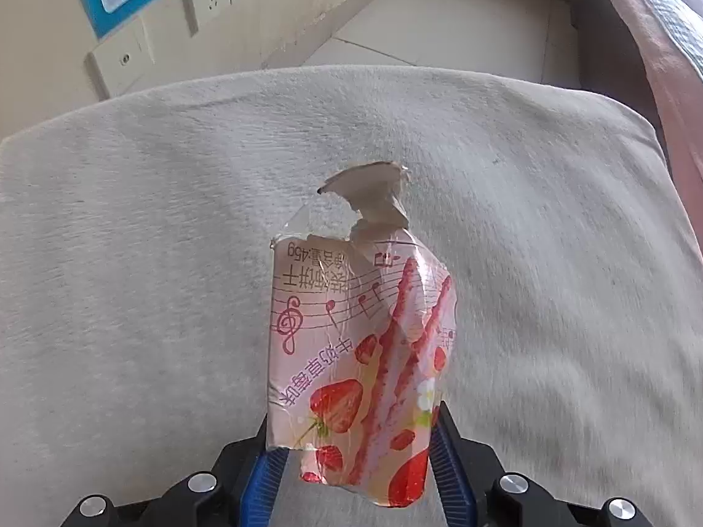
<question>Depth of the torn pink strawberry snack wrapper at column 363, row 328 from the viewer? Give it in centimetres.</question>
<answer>~9.9cm</answer>
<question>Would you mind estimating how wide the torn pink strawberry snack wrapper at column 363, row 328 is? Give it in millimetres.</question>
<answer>~52mm</answer>
